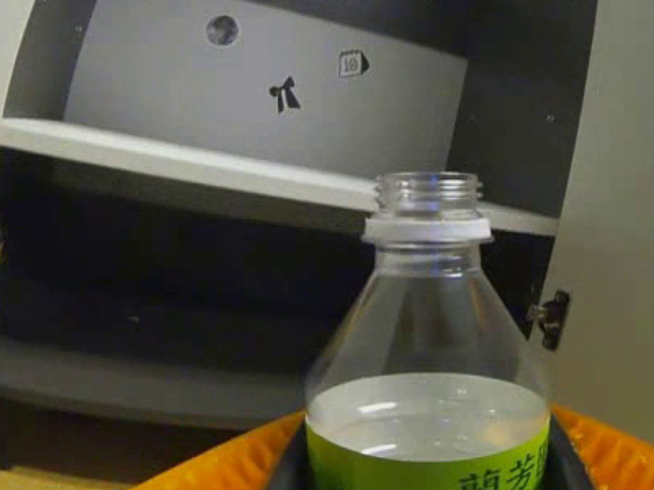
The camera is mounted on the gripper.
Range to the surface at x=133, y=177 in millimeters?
591 mm

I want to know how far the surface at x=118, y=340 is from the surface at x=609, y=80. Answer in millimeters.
539 mm

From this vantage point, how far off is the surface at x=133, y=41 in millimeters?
562 mm

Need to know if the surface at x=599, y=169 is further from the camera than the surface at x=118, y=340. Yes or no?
No

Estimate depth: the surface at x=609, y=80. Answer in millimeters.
392 mm

